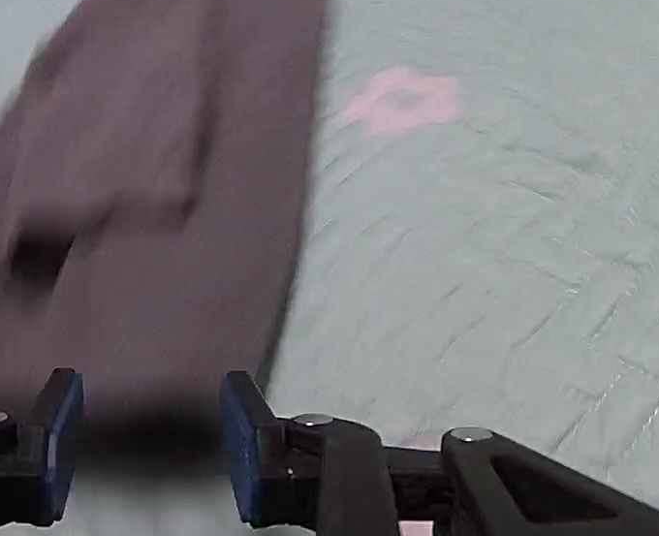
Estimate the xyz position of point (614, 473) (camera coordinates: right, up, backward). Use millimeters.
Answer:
(68, -47, -155)

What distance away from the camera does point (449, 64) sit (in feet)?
1.003

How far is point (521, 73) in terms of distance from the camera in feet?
0.933

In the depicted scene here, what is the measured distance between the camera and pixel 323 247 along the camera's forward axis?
0.244 metres

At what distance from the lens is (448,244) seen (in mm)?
228

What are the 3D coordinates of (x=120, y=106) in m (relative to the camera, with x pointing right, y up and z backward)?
(-0.093, 0.073, -0.311)

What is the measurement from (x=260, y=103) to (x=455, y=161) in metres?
0.093

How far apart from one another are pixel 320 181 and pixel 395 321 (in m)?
0.081

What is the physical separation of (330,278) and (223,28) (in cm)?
19.1

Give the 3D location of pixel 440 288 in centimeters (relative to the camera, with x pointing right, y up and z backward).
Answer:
(3.3, -0.6, -21.6)

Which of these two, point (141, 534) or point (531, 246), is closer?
point (141, 534)

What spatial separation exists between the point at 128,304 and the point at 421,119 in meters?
0.135

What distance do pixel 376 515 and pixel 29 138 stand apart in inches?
11.69

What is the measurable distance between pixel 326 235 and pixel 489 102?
8.9 cm

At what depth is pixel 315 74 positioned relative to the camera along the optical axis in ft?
1.088

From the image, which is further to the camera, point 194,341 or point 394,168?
point 394,168

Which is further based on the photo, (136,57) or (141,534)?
(136,57)

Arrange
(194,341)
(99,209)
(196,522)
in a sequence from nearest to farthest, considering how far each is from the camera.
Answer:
(196,522) < (194,341) < (99,209)

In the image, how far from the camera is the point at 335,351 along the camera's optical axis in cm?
20.9

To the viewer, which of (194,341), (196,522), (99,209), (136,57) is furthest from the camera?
(136,57)

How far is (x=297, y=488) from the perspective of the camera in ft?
0.310

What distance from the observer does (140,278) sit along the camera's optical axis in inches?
9.22

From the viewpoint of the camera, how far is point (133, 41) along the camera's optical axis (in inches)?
14.50
